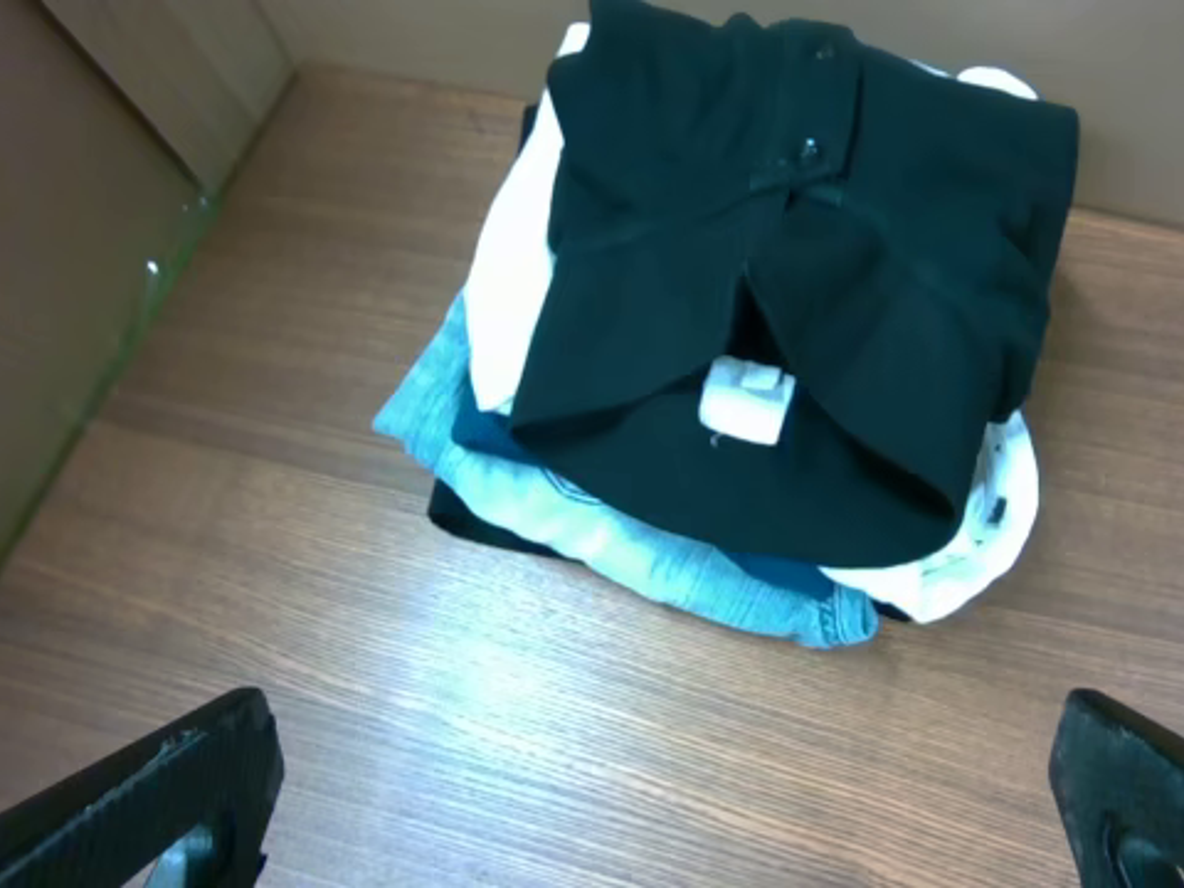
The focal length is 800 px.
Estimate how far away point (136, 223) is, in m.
0.491
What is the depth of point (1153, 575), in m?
0.390
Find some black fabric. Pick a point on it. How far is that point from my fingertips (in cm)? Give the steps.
Where the fingertips would meet: at (664, 730), depth ≈ 9.5 cm
Black fabric: at (810, 205), depth ≈ 26.6 cm
Forward = object depth − fingertip depth = 26.6 − 9.5 = 17.1 cm
Right of the fingertips ≈ 4.7 cm
Down from the fingertips ≈ -11.4 cm
Straight-line distance = √(forward² + right² + down²) = √(17.1² + 4.7² + (-11.4)²) = 21.1 cm
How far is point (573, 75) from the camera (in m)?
0.287
